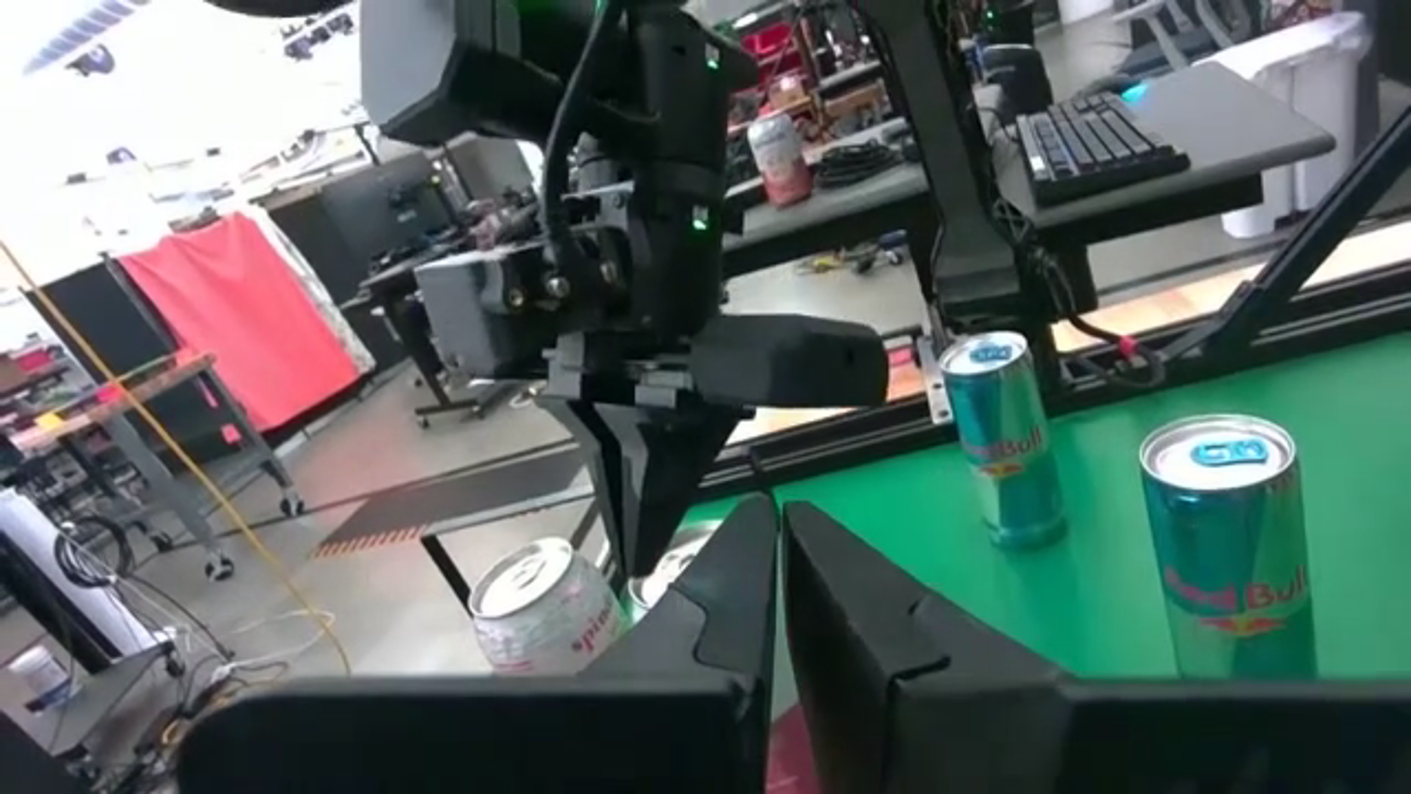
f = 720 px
Operator: To be placed on the pink-and-white can at (545,609), does the teal Red Bull can at (1222,484) have to go down or up in the frame?
(A) up
(B) down
Robot: (B) down
Operator: When the teal Red Bull can at (1222,484) is moved over to the blue-and-silver Red Bull can at (986,365), does it end up farther from the camera or closer to it?
(A) closer
(B) farther
Robot: (B) farther
Operator: Tell me whether the blue-and-silver Red Bull can at (986,365) is left or right of the pink-and-white can at (545,609) in the image.
(A) left
(B) right
Robot: (B) right
Operator: To drag the pink-and-white can at (545,609) across to the blue-and-silver Red Bull can at (986,365), does it go up or down in the image?
(A) up
(B) down
Robot: (A) up
Operator: Which way, left or right, should the teal Red Bull can at (1222,484) be dragged across the image to reach the pink-and-white can at (545,609)?
(A) right
(B) left
Robot: (B) left
Operator: Looking at the gripper camera image, is the blue-and-silver Red Bull can at (986,365) wider than 37 mm?
(A) No
(B) Yes
Robot: (B) Yes
